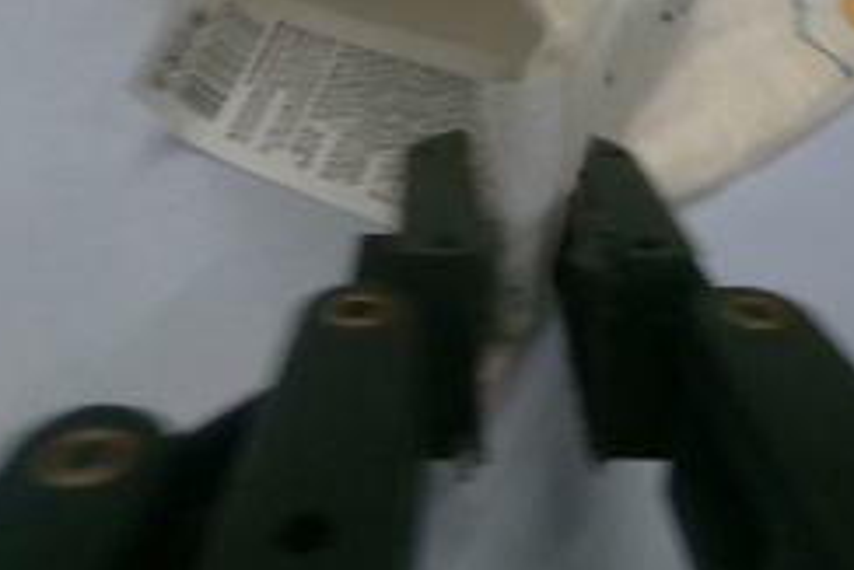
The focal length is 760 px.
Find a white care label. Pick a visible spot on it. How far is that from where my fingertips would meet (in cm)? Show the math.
Where the fingertips would meet: pixel (530, 230), depth ≈ 11.2 cm
White care label: pixel (299, 89), depth ≈ 10.7 cm
Ahead = object depth − fingertip depth = 10.7 − 11.2 = -0.5 cm
Right of the fingertips ≈ -3.3 cm
Down from the fingertips ≈ -2.0 cm
Total distance = √(ahead² + right² + down²) = √((-0.5)² + (-3.3)² + (-2.0)²) = 3.9 cm
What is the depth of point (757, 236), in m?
0.120
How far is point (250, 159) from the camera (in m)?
0.104
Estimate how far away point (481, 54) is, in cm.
11.1
